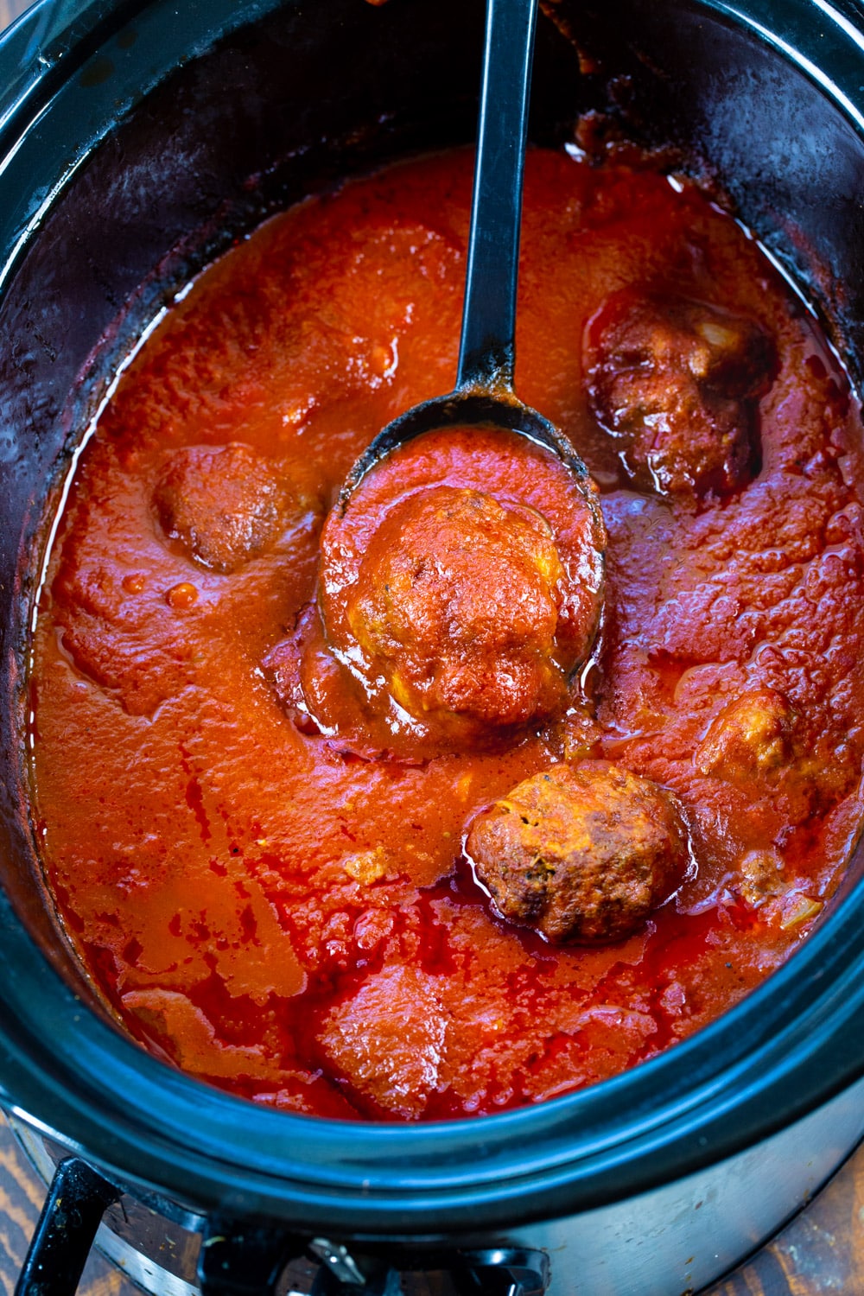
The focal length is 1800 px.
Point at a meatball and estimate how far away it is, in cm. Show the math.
Location: (464, 608)
Edge pixels: (417, 492), (511, 725)
Size in pixels = sqrt((511 - 417)^2 + (725 - 492)^2) = 251 px
Actual size: about 6.2 cm
Depth = focal length * actual size / size in pixels = 1800 * 6.2 / 251 = 44.5 cm
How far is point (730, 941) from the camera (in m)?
0.430
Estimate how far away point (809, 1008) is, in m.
0.355
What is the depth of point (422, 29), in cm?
50.8
